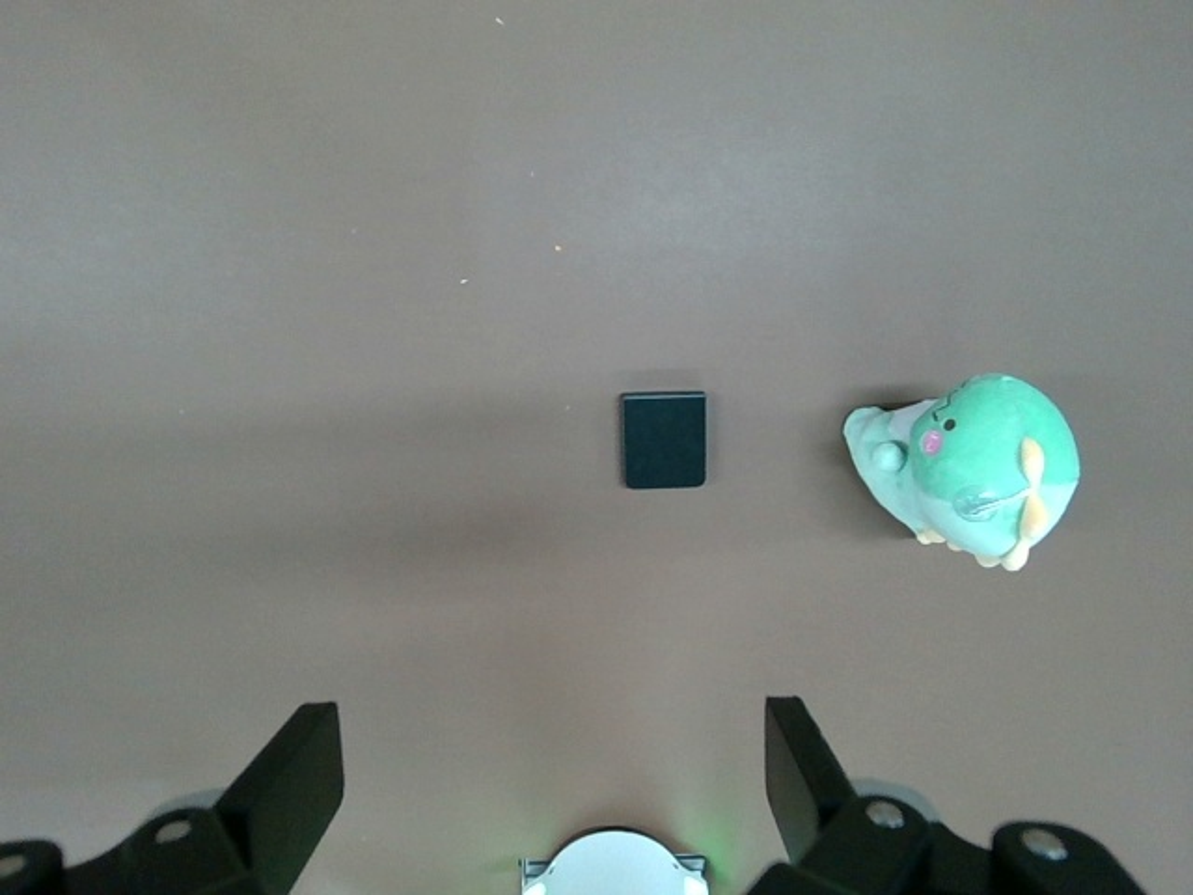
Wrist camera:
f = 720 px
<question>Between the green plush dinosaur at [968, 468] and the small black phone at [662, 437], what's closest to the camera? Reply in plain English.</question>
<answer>The green plush dinosaur sits closer.</answer>
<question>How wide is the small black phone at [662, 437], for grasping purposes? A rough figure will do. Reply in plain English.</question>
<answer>roughly 75 millimetres</answer>
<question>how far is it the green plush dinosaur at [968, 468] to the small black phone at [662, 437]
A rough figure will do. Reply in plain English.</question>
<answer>The distance is about 243 millimetres.</answer>
